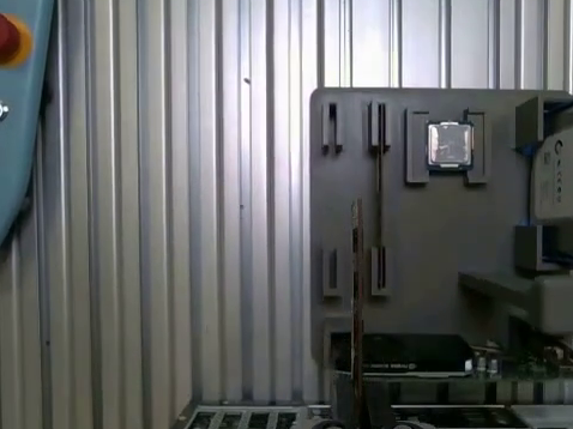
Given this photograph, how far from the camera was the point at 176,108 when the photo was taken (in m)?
0.38

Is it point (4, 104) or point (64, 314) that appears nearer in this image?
point (4, 104)

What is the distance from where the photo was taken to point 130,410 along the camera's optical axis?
37.6cm

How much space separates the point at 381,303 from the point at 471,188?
0.11 m

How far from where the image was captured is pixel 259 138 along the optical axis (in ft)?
1.24

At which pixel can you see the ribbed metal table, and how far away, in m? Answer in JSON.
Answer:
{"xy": [181, 257], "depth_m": 0.378}

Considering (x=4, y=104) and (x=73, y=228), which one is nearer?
(x=4, y=104)

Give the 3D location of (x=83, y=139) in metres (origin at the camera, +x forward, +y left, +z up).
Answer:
(0.385, 0.157, 0.058)

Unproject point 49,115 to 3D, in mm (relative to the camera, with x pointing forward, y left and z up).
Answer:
(387, 183, 76)

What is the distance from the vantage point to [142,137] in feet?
1.26

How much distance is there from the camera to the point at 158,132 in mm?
383

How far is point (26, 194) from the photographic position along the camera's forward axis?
1.264ft

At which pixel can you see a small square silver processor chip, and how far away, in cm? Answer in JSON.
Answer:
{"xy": [450, 143], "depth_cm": 35.1}

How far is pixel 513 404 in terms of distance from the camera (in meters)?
0.36

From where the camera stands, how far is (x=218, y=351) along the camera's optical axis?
1.227ft

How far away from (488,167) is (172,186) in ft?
0.80

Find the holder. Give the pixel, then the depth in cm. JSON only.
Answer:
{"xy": [420, 267], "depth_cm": 36.0}

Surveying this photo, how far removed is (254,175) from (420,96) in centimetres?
14.2

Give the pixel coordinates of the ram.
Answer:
[356,297]
